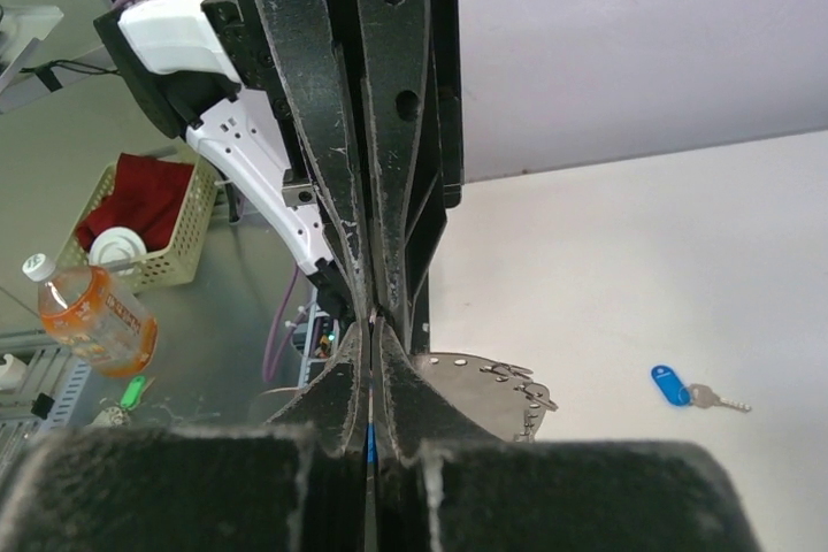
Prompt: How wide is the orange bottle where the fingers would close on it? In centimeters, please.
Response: 10.1

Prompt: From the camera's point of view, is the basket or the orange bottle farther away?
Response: basket

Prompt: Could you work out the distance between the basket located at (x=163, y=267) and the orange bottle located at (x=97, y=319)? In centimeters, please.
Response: 15.7

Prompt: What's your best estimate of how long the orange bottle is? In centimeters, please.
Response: 19.6

